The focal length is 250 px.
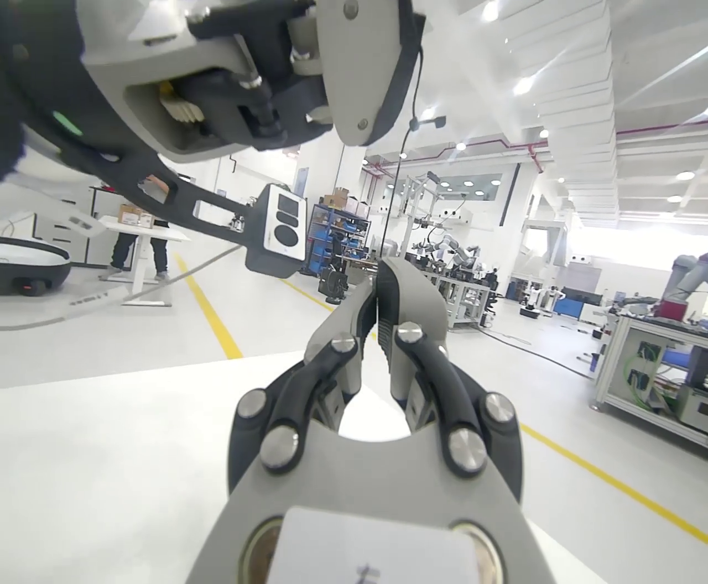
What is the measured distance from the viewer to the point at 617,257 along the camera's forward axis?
6435mm

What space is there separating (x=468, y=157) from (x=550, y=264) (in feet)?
12.107

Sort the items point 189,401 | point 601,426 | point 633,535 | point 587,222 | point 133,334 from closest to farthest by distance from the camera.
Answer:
point 189,401
point 633,535
point 133,334
point 601,426
point 587,222

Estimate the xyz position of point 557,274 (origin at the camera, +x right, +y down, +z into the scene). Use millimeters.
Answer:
(5022, 16, 6769)

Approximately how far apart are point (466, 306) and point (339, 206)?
335.6cm

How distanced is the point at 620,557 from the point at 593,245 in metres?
7.773

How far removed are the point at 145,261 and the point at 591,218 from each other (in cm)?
928.8

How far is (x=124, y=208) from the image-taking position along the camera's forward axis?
2.155 m

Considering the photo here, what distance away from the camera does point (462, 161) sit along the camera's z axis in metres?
7.148

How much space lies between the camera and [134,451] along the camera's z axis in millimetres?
279

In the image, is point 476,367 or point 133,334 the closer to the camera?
point 133,334

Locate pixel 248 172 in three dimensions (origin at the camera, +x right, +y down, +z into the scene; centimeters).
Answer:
(-330.2, -262.5, 637.4)

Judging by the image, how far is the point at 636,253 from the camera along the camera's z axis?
625.3 cm

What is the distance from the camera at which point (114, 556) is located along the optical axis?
0.631 ft

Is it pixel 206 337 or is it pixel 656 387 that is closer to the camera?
pixel 206 337

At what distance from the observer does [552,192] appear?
6.928 metres

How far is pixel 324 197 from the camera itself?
218.17 inches
